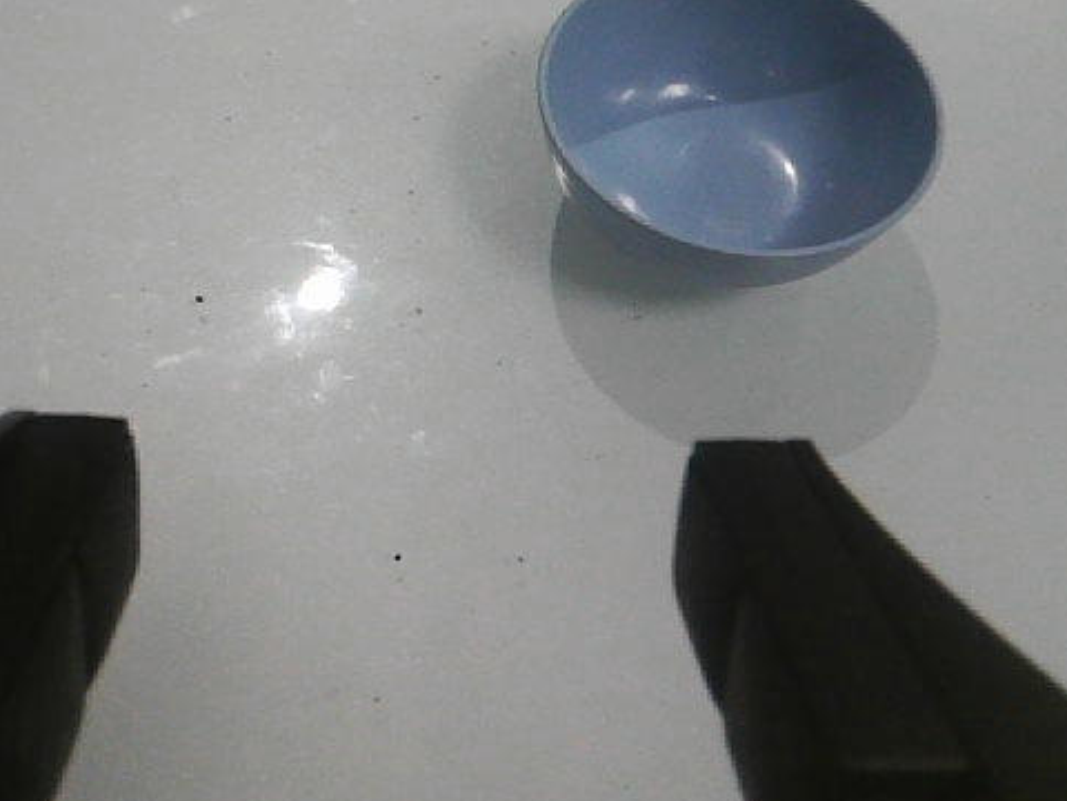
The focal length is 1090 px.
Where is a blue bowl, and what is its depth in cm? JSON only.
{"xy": [743, 121], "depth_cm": 42.5}
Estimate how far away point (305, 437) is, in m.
0.36
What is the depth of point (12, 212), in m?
0.41
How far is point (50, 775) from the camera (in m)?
0.09
